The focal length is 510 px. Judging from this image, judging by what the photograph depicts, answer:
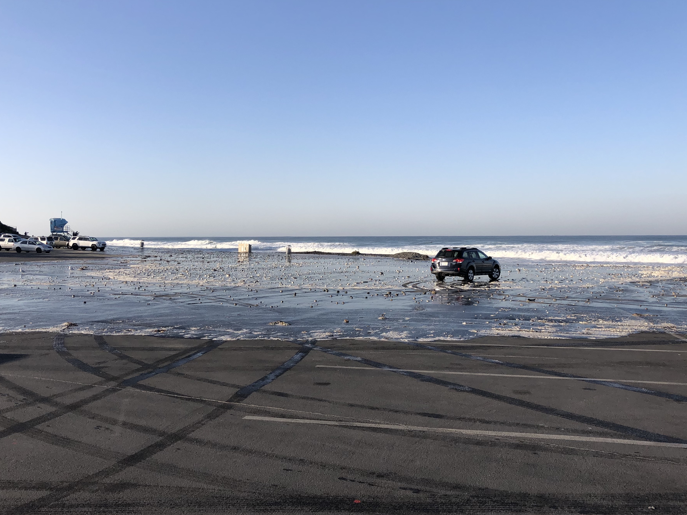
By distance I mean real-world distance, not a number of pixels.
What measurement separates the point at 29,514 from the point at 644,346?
1068 centimetres

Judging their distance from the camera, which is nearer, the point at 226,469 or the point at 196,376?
the point at 226,469

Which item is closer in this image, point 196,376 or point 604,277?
point 196,376

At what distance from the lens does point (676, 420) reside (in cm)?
612

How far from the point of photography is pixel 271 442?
545 cm

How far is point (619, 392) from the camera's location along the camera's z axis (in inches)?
288

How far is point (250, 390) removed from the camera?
7.36 meters

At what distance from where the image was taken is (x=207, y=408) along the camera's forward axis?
21.5 ft

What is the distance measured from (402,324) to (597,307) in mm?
7494

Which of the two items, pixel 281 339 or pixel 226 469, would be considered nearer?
pixel 226 469

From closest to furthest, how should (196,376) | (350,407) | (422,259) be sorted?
(350,407) → (196,376) → (422,259)

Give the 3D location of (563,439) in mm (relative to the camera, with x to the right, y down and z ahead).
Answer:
(2363, 1962, 5527)

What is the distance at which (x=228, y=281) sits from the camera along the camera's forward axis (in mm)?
25386

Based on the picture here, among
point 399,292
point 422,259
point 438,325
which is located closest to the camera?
point 438,325

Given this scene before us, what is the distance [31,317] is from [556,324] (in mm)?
13931

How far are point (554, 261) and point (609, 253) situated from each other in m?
15.3

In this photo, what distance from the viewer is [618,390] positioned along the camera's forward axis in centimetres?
740

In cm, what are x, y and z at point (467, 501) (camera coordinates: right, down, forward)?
(102, 201, 422)

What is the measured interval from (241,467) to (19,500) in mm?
1809

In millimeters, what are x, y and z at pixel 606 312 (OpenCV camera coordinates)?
(7854, 1652, 15295)

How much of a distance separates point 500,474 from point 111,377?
6068 mm

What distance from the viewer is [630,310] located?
15.7 m

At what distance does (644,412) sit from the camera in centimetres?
640
